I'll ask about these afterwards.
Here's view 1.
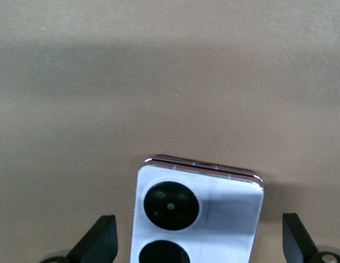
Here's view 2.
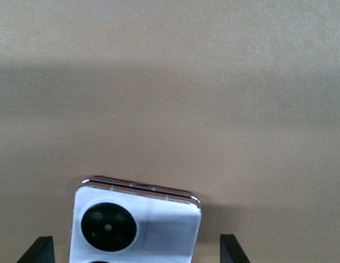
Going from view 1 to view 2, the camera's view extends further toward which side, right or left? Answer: right
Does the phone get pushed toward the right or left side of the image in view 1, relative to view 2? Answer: right
